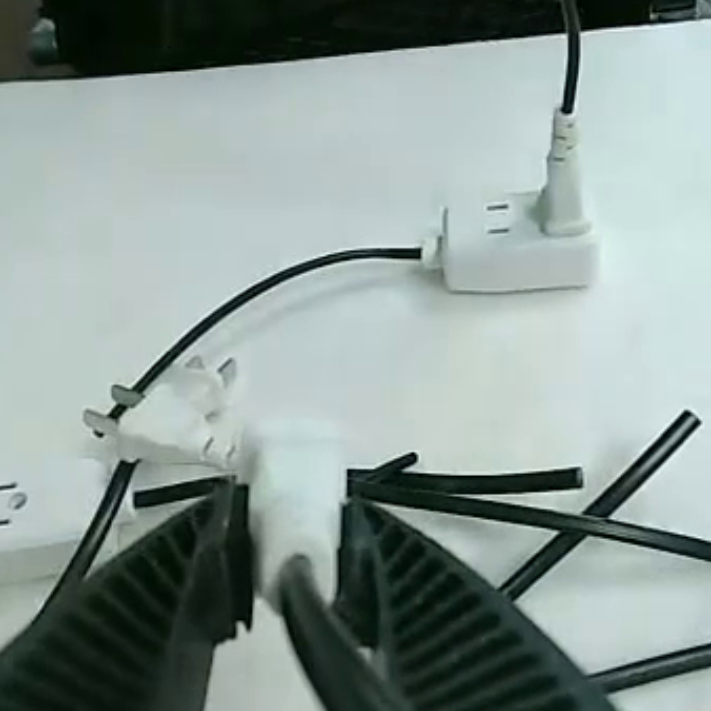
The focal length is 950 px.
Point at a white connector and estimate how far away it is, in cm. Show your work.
Location: (508, 242)
Opposite edges: (442, 220), (585, 195)
Apparent span = sqrt((585 - 442)**2 + (220 - 195)**2) = 145 px
Physical span ~ 4.7 cm
Depth = focal length * physical span / apparent span = 950 * 4.7 / 145 = 30.8 cm
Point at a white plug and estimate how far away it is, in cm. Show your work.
Location: (11, 522)
Opposite edges: (12, 468), (28, 579)
Apparent span = sqrt((28 - 12)**2 + (579 - 468)**2) = 112 px
Physical span ~ 3.1 cm
Depth = focal length * physical span / apparent span = 950 * 3.1 / 112 = 26.3 cm
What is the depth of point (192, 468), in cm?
28.0
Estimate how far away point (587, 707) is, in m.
0.088
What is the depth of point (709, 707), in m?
0.212
